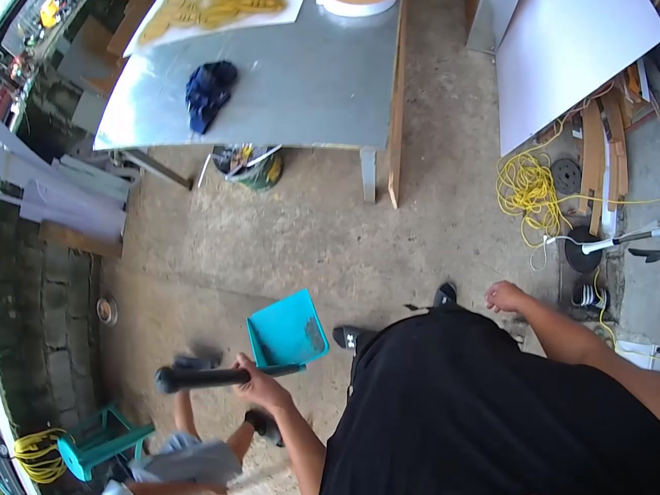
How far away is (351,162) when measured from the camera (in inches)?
63.92

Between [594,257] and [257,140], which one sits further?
[594,257]

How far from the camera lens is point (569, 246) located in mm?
1380

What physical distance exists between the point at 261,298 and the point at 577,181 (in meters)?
1.95

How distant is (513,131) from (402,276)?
1.00m

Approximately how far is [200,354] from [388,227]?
1.24 m

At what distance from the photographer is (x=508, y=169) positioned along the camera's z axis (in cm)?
149.9

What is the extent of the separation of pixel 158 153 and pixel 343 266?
1.51 meters

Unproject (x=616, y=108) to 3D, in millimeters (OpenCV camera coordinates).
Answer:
(1512, -754, 1003)

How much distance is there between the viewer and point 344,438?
1.082ft

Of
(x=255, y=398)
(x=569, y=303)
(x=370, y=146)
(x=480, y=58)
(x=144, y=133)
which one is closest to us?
(x=255, y=398)

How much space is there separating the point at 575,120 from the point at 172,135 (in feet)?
5.86

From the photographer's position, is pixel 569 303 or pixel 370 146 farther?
pixel 569 303

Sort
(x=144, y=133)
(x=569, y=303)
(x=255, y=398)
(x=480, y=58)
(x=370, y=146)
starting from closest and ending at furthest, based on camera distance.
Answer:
(x=255, y=398)
(x=370, y=146)
(x=144, y=133)
(x=569, y=303)
(x=480, y=58)

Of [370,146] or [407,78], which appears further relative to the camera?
[407,78]

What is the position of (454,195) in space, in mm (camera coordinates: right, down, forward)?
(675, -284, 1580)

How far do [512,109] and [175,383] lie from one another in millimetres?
1838

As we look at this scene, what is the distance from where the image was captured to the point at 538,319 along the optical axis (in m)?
0.48

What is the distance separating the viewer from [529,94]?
3.914 ft

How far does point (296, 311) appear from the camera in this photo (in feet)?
3.24

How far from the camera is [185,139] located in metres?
0.92

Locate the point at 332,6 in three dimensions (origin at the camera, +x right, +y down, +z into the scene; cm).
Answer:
(-3.2, -89.2, 90.5)

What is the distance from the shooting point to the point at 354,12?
89.4 cm
